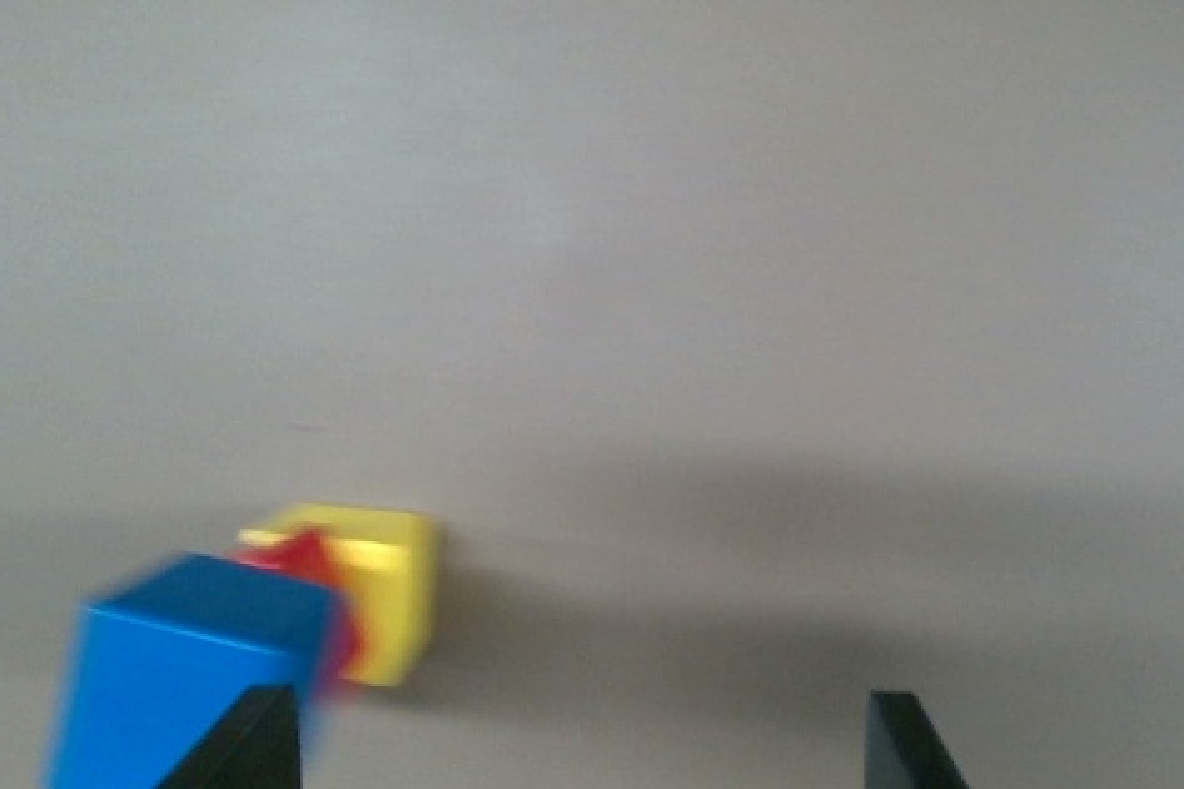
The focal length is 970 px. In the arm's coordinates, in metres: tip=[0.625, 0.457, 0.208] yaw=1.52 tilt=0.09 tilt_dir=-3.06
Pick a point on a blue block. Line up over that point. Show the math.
Blue block: at (168, 647)
Spot straight below the gripper: (631, 505)
Offset right in the picture: about -0.113 m
Offset up in the picture: about -0.014 m
Picture right, in the arm's axes = (cos(yaw), sin(yaw)) = (cos(1.52), sin(1.52)) = (0.051, 0.999)
Picture up, in the arm's axes = (-sin(yaw), cos(yaw)) = (-0.999, 0.051)
Move = offset right * picture right + offset up * picture up = -0.113 * (0.051, 0.999) + (-0.014) * (-0.999, 0.051) = (0.008, -0.114) m
New position = tip + move = (0.625, 0.457) + (0.008, -0.114) = (0.633, 0.343) m
Distance to move = sqrt(0.008^2 + (-0.114)^2) = 0.114 m
Lined up to begin with (within 0.02 m)? 0.114 >= 0.02, so no
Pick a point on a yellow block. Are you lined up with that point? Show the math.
Yellow block: at (386, 549)
Spot straight below the gripper: (631, 505)
Offset right in the picture: about -0.085 m
Offset up in the picture: about -0.009 m
Picture right, in the arm's axes = (cos(yaw), sin(yaw)) = (cos(1.52), sin(1.52)) = (0.051, 0.999)
Picture up, in the arm's axes = (-sin(yaw), cos(yaw)) = (-0.999, 0.051)
Move = offset right * picture right + offset up * picture up = -0.085 * (0.051, 0.999) + (-0.009) * (-0.999, 0.051) = (0.005, -0.085) m
New position = tip + move = (0.625, 0.457) + (0.005, -0.085) = (0.630, 0.372) m
Distance to move = sqrt(0.005^2 + (-0.085)^2) = 0.085 m
Lined up (within 0.02 m)? 0.085 >= 0.02, so no
